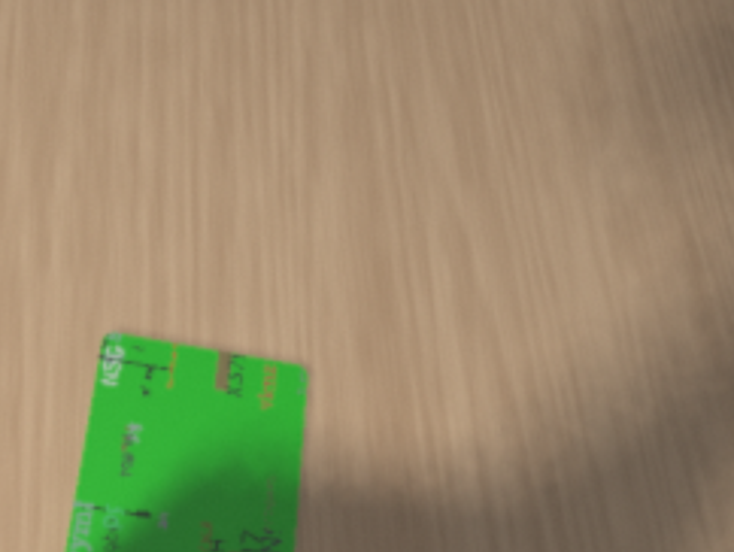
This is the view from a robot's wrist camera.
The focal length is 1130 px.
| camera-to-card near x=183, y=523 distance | 26.5 centimetres |
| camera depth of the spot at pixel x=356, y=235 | 32.2 centimetres |
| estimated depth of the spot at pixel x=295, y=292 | 30.7 centimetres |
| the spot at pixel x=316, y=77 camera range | 34.7 centimetres |
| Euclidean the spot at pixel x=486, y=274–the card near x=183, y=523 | 11.6 centimetres |
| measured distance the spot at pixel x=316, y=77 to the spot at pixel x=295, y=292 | 7.6 centimetres |
